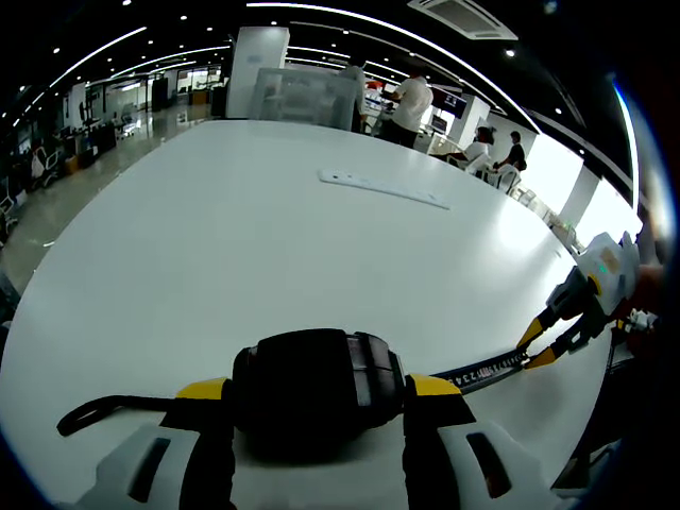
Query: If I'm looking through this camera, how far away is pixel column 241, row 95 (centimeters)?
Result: 343.4
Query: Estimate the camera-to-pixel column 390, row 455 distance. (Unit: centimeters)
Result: 10.9
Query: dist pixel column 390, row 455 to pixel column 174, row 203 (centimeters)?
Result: 35.8
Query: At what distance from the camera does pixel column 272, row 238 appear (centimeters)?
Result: 23.0
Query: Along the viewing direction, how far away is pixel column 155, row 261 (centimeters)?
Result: 18.0
